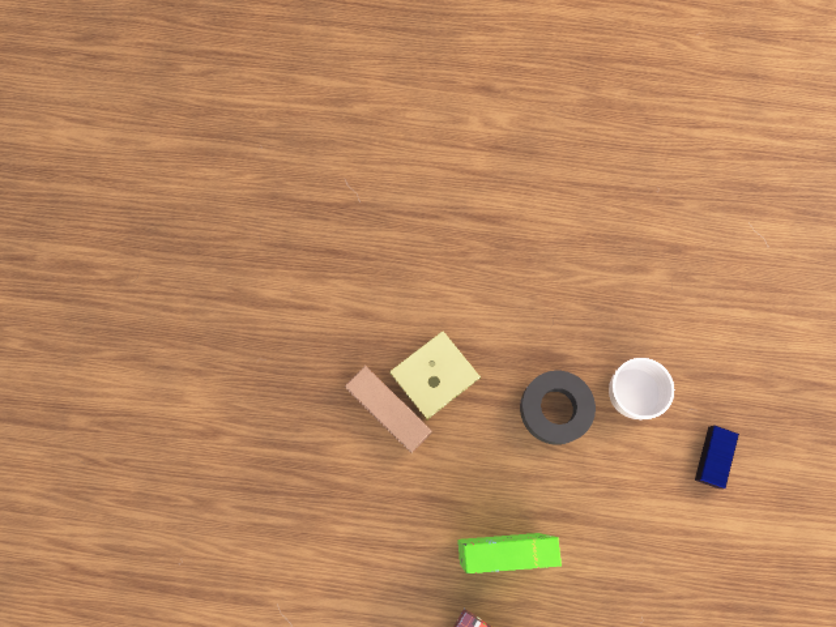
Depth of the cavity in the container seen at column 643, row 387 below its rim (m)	0.03 m
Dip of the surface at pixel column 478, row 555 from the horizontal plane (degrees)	0°
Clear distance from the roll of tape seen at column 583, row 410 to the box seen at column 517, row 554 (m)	0.08 m
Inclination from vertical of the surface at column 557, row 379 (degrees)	90°
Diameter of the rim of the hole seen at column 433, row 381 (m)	0.01 m
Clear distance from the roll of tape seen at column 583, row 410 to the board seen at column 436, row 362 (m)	0.04 m
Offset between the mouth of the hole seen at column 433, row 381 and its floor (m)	0.01 m
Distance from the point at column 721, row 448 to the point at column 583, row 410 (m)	0.12 m
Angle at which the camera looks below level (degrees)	75°
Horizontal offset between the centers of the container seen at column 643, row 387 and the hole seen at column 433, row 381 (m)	0.18 m
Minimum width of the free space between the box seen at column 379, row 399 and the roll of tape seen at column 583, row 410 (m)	0.08 m
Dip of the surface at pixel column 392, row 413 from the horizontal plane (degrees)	0°
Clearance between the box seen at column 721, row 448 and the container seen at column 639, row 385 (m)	0.04 m
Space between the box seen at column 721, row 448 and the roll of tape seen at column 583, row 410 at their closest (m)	0.10 m
